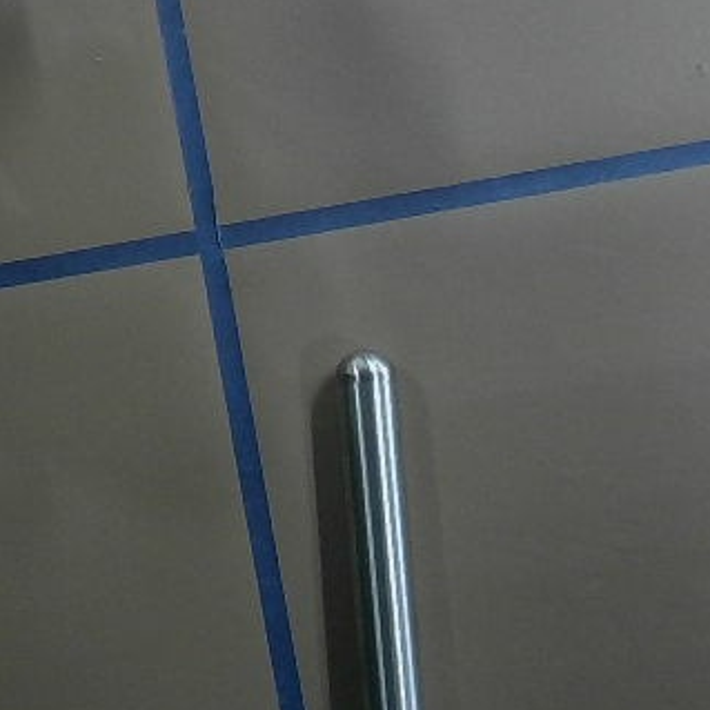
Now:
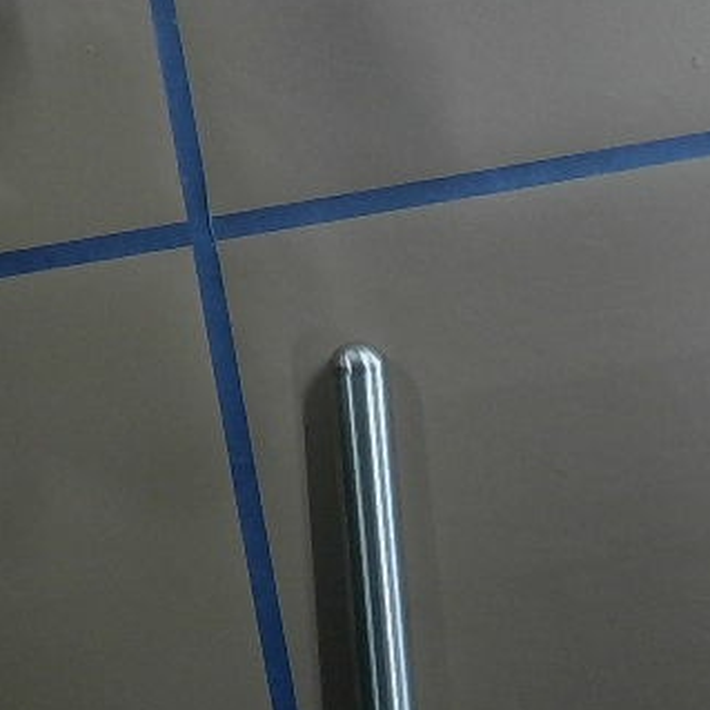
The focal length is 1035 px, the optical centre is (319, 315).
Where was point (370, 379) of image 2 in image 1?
[377, 386]
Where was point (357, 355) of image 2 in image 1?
[364, 362]
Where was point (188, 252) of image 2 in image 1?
[195, 261]
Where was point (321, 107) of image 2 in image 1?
[328, 116]
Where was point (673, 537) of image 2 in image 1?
[680, 544]
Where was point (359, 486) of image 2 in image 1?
[367, 493]
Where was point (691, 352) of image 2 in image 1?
[697, 359]
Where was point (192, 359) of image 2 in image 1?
[200, 367]
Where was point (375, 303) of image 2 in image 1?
[382, 311]
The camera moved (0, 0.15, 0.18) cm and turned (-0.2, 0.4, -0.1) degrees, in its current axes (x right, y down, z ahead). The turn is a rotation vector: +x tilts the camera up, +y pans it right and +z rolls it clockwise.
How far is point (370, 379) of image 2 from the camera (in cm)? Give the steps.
In image 1: (377, 386)
Lens distortion: small
Corrected for the turn = (377, 386) rotated by (0.2, -0.4, 0.1) degrees = (370, 382)
Parallax in y = 382 − 379 = 3 px, too small to triangulate
Estimated depth ≈ 39.8 cm
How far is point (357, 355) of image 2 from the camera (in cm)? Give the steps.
In image 1: (364, 362)
Lens distortion: small
Corrected for the turn = (364, 362) rotated by (0.2, -0.4, 0.1) degrees = (357, 358)
Parallax in y = 358 − 355 = 3 px, too small to triangulate
Estimated depth ≈ 39.9 cm
